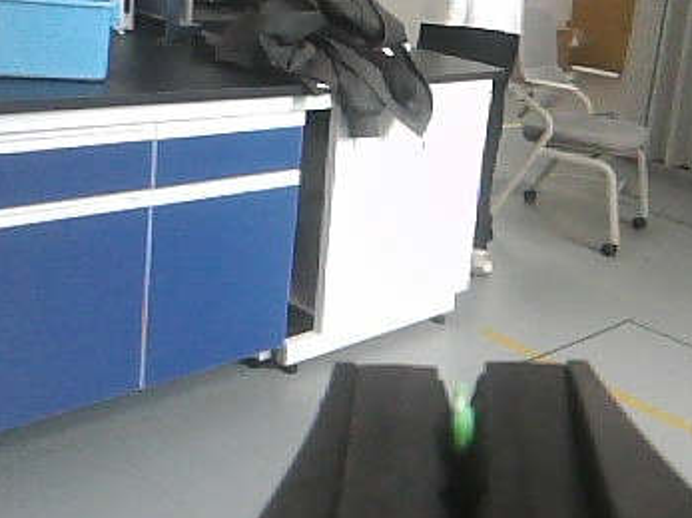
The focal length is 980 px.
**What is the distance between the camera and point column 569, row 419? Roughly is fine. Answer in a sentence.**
The z-distance from the camera to point column 569, row 419 is 0.12m.

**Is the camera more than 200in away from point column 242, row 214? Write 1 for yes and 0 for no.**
0

